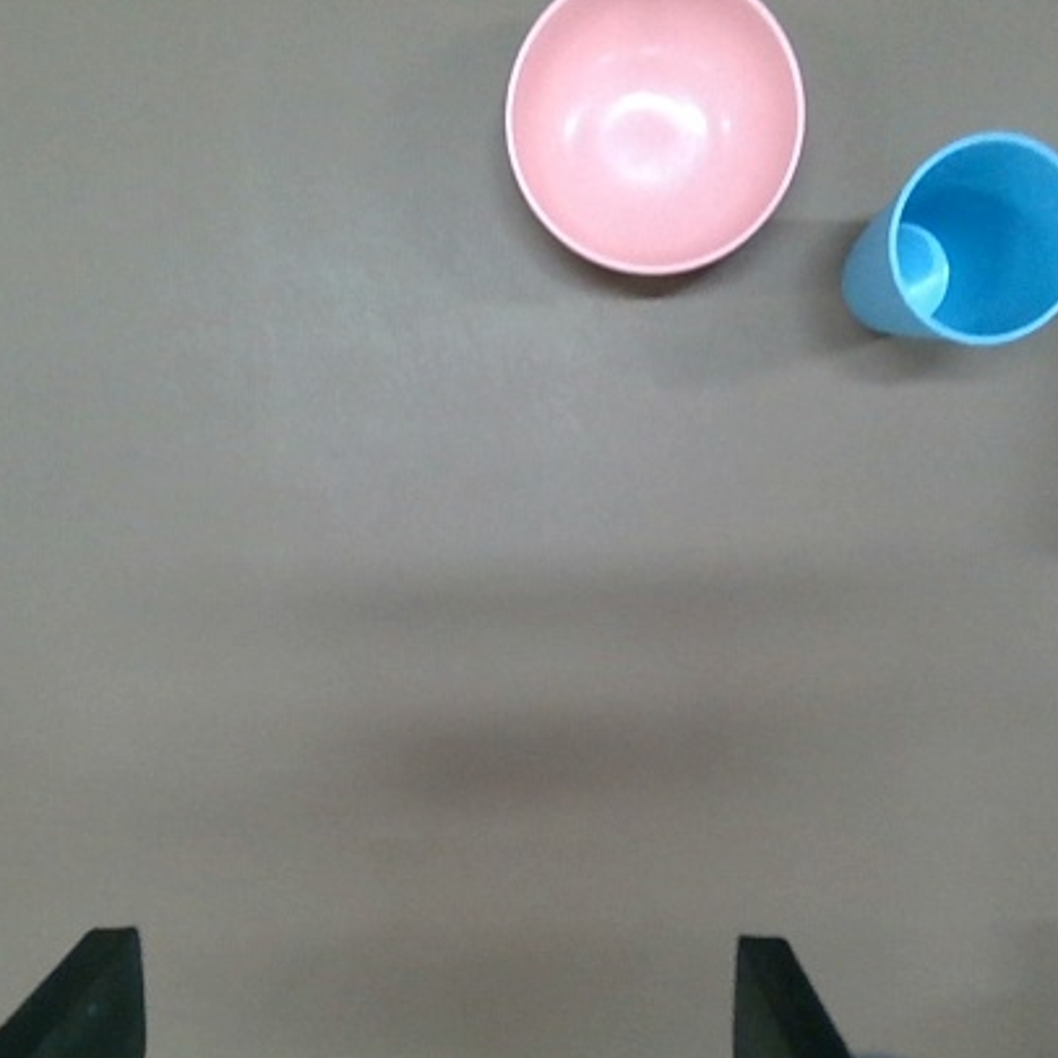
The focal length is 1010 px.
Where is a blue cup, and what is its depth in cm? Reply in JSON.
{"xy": [973, 259], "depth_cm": 48.3}
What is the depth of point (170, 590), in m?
0.539
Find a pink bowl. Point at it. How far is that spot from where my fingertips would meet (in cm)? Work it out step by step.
Where the fingertips would meet: pixel (448, 957), depth ≈ 16.4 cm
Pink bowl: pixel (655, 89), depth ≈ 48.2 cm
Ahead = object depth - fingertip depth = 48.2 - 16.4 = 31.8 cm
Right of the fingertips ≈ 7.8 cm
Down from the fingertips ≈ -30.1 cm
Distance = √(ahead² + right² + down²) = √(31.8² + 7.8² + (-30.1)²) = 44.5 cm
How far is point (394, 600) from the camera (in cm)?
53.9
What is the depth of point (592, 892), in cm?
56.6
